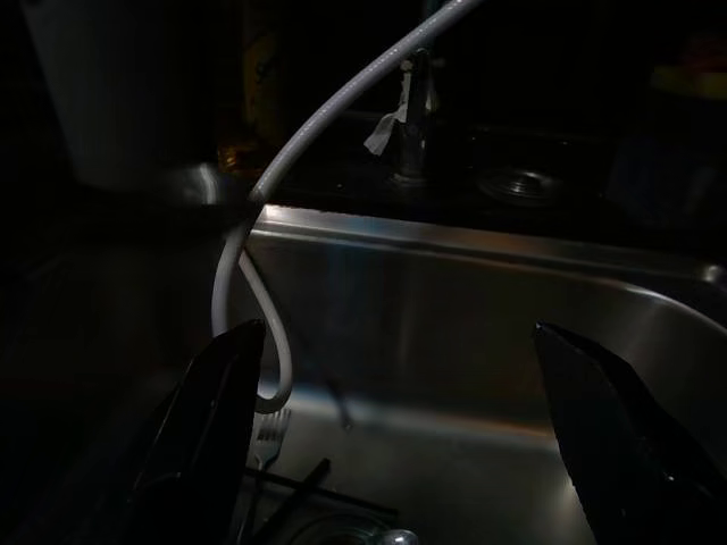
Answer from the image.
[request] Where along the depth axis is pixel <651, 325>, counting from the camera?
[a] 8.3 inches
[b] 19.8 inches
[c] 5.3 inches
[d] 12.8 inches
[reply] [d] 12.8 inches
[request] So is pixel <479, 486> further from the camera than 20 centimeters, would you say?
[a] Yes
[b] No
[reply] [a] Yes
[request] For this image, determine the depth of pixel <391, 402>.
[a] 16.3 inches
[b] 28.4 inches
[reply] [a] 16.3 inches
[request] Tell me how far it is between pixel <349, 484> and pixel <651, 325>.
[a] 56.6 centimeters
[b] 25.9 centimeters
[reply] [b] 25.9 centimeters
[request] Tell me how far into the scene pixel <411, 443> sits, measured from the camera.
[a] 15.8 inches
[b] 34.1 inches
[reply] [a] 15.8 inches
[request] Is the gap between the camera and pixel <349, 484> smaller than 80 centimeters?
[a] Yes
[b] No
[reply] [a] Yes
